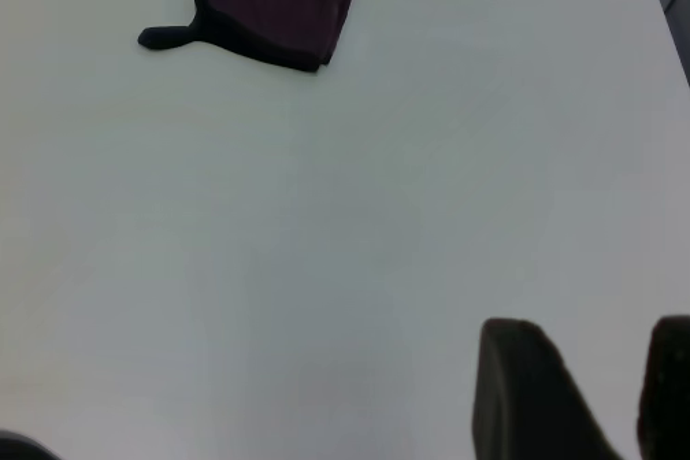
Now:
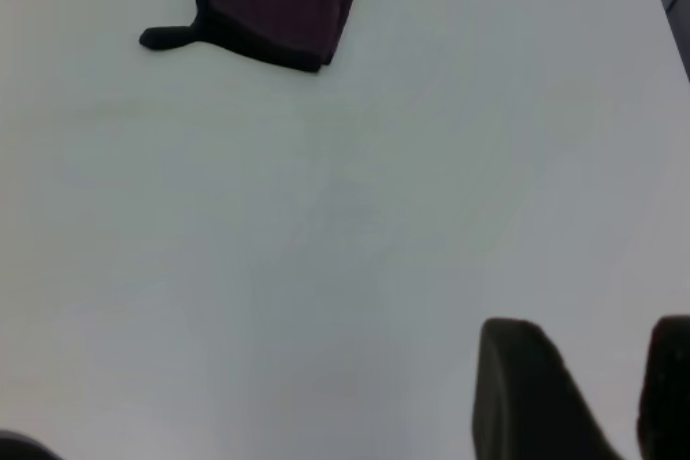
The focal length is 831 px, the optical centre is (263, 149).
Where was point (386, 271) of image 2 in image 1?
[385, 272]
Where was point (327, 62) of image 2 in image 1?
[326, 62]
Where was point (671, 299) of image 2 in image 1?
[671, 299]
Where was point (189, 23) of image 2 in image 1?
[188, 23]
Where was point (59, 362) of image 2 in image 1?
[57, 362]
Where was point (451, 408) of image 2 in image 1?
[450, 409]
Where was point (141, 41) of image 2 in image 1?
[139, 41]
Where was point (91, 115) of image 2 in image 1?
[89, 115]
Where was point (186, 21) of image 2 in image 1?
[185, 21]
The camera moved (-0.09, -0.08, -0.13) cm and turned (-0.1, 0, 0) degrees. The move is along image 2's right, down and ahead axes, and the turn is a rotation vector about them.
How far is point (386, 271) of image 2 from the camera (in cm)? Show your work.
In image 1: (385, 272)
Lens distortion: small
Without the rotation = (385, 272) rotated by (0.1, 0, 0) degrees = (385, 271)
Parallax in x = 385 - 386 = -1 px, too small to triangulate
Estimated depth ≈ 52.4 cm
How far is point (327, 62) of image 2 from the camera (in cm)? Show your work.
In image 1: (326, 62)
Lens distortion: small
Without the rotation = (326, 62) rotated by (0.1, 0, 0) degrees = (326, 61)
Parallax in x = 326 - 327 = -1 px, too small to triangulate
Estimated depth ≈ 60.0 cm
